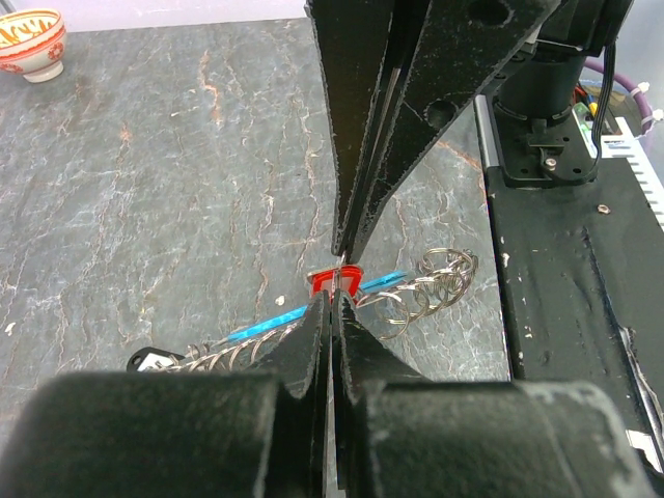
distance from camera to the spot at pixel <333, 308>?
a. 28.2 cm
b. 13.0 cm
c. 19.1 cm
b
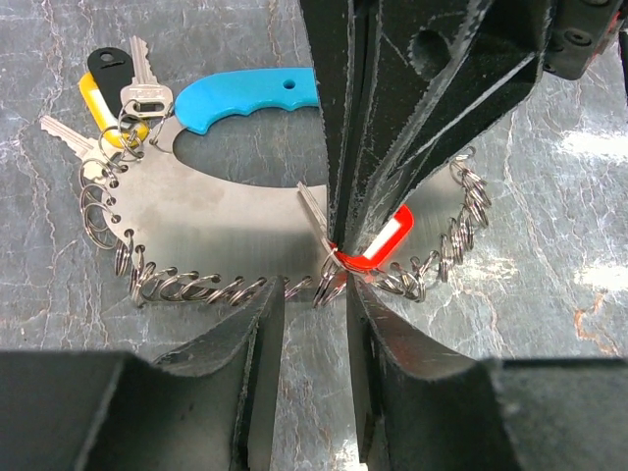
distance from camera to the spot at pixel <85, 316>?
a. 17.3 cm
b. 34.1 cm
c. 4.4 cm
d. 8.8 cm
a
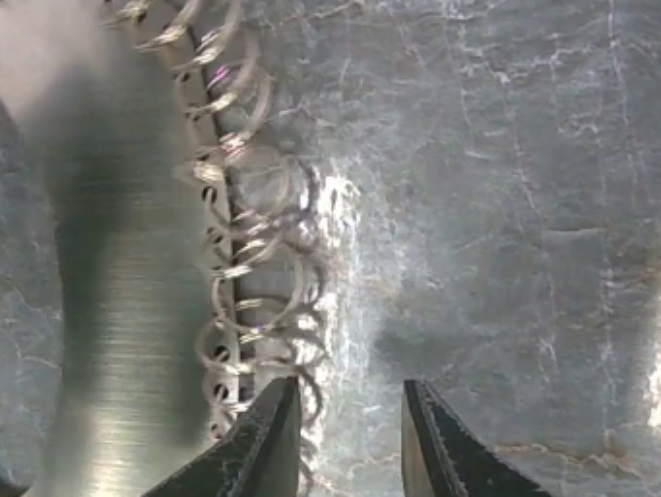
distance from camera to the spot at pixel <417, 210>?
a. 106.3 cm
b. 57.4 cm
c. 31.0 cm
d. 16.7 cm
d
